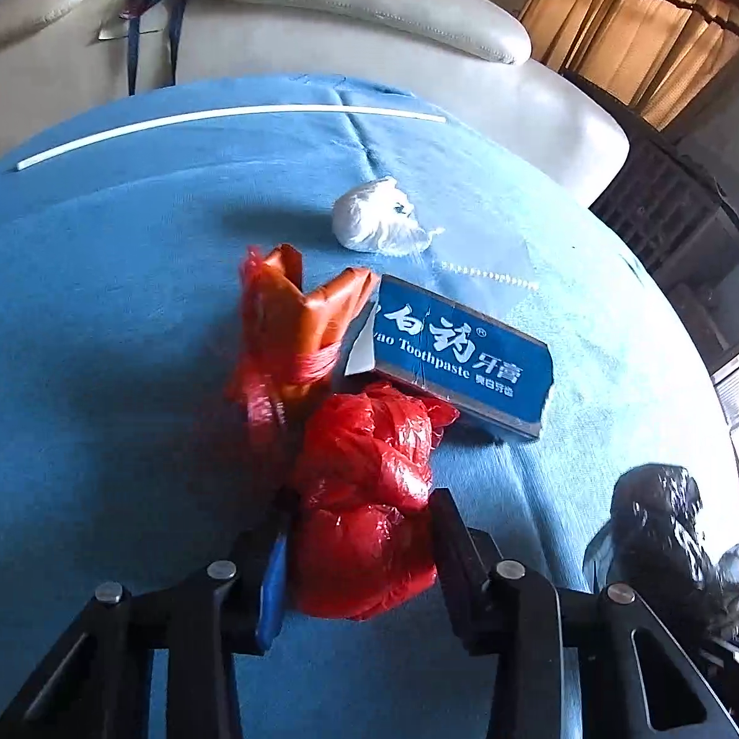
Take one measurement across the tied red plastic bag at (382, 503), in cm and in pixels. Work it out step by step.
Real size ≈ 3.9 cm
Edge pixels: (299, 494), (427, 509)
Size in pixels = √((427 − 299)² + (509 − 494)²) = 129 px
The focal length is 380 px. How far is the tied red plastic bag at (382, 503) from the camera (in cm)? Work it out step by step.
Depth = focal length × real size ÷ size in pixels = 380 × 3.9 ÷ 129 = 11.5 cm
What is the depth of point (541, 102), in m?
0.473
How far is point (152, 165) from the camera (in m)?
0.222
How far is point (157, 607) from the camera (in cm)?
6.6
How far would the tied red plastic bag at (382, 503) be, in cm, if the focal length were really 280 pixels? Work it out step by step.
Depth = focal length × real size ÷ size in pixels = 280 × 3.9 ÷ 129 = 8.5 cm
